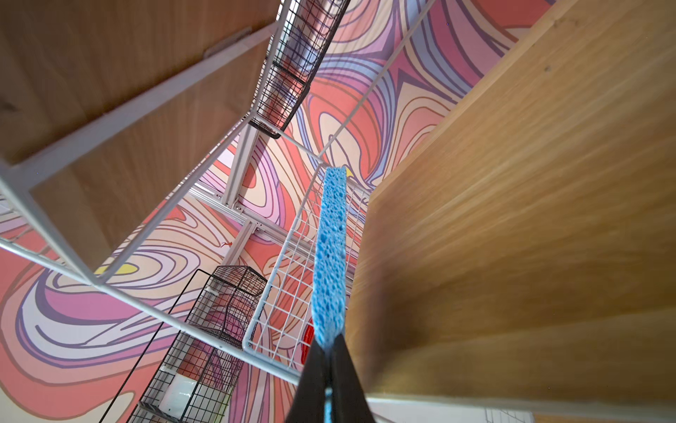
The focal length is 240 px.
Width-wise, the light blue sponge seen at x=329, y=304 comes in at 0.014 metres.
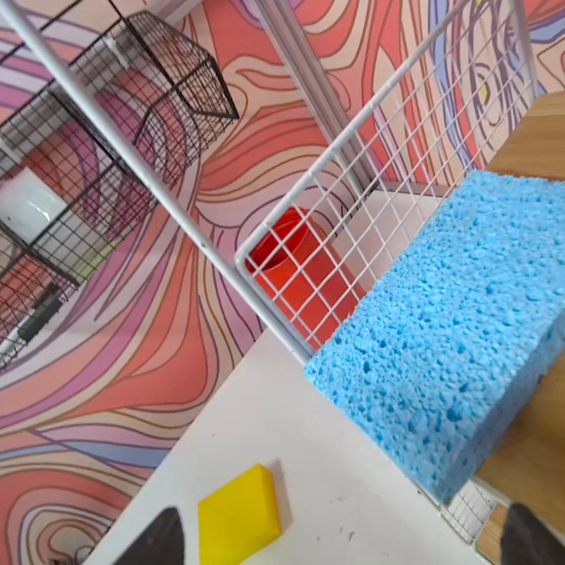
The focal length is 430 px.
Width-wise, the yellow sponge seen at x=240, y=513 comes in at 0.091 metres.
